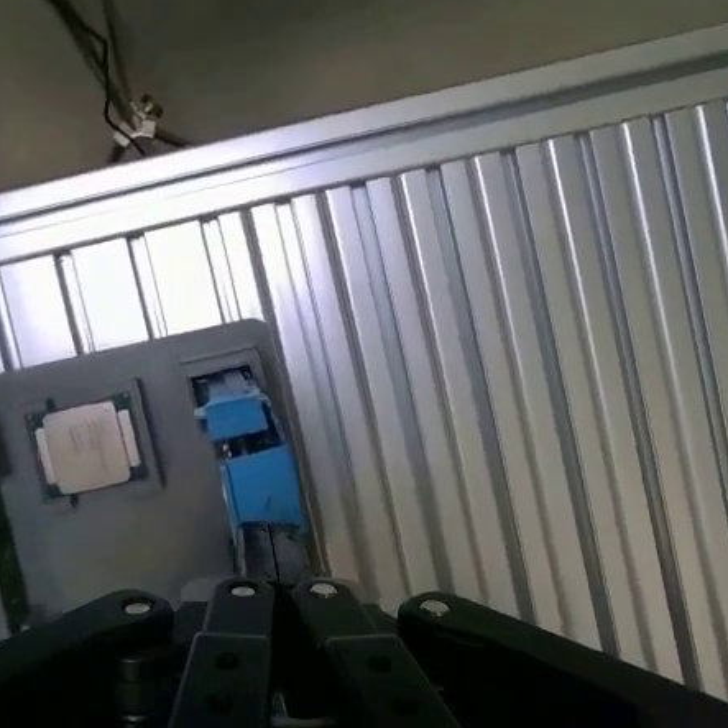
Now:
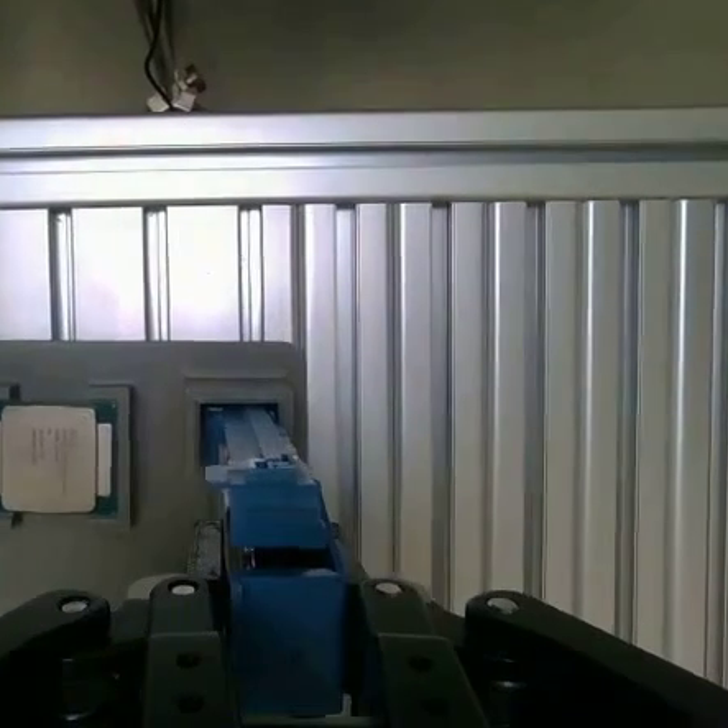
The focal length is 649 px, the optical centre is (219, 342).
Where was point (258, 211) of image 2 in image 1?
[216, 220]
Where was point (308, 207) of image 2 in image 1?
[253, 210]
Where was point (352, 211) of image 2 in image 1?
[289, 204]
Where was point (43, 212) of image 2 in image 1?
[49, 257]
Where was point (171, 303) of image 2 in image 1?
[163, 306]
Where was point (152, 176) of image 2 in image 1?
[126, 212]
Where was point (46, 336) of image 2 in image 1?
[71, 353]
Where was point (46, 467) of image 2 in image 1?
[91, 453]
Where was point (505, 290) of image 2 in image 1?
[423, 241]
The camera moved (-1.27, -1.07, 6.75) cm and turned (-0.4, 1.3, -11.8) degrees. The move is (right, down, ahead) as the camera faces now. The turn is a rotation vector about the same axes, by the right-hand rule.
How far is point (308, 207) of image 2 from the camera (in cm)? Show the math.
Match in image 1: (253, 210)
Lens distortion: small
With the camera's turn undone = (253, 210) rotated by (0.4, -1.3, 11.8) degrees = (265, 214)
Shift in x = 265 - 308 = -43 px
Pixels from centre = 265 - 219 = 46 px
Depth = (focal length * move right - pixels from centre * move ahead) / shift = (649 * (-1.27) - 46 * 6.75) / (-43) = (-824.23 - 310.5) / (-43) = -1134.73 / (-43) = 26.4 cm
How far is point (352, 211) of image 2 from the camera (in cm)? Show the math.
Match in image 1: (289, 204)
Lens distortion: small
With the camera's turn undone = (289, 204) rotated by (0.4, -1.3, 11.8) degrees = (301, 215)
Shift in x = 301 - 352 = -51 px
Pixels from centre = 301 - 219 = 82 px
Depth = (focal length * move right - pixels from centre * move ahead) / shift = (649 * (-1.27) - 82 * 6.75) / (-51) = (-824.23 - 553.5) / (-51) = -1377.73 / (-51) = 27.0 cm
